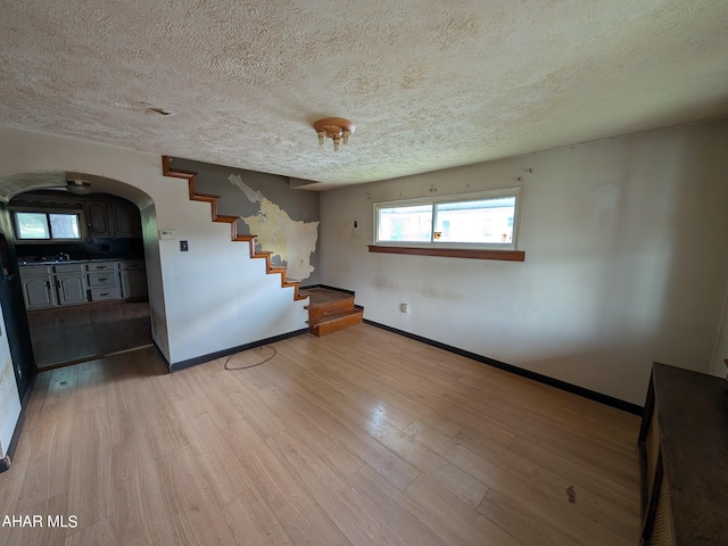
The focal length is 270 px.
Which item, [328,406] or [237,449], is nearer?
[237,449]

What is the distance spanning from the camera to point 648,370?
209cm

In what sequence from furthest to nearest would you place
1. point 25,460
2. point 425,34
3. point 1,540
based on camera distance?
point 25,460 > point 1,540 > point 425,34

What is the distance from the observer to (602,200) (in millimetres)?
2174

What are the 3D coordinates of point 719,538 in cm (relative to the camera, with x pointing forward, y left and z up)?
(73, -97, -72)

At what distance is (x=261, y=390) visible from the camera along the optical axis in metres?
2.46

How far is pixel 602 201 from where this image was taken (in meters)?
2.17

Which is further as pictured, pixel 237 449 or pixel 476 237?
pixel 476 237

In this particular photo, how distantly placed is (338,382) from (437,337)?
145cm

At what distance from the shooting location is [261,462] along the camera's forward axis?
1698mm

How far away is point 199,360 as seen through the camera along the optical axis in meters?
2.92

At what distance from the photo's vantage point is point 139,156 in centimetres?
241

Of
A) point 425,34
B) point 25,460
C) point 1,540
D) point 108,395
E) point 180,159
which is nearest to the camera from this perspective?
point 425,34

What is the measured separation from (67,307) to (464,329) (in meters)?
6.84

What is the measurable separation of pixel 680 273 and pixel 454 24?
234 cm

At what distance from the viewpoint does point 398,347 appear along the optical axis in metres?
3.42

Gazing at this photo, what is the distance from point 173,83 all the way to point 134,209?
5.67 metres

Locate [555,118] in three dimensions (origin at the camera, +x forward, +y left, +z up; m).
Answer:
(1.72, -1.23, 0.99)

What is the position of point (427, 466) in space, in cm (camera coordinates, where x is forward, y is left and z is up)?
(168, -39, -121)

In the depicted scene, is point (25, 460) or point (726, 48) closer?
point (726, 48)

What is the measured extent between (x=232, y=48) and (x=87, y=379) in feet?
10.7

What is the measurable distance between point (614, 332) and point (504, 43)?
2.33 m

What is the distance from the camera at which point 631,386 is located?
216 cm
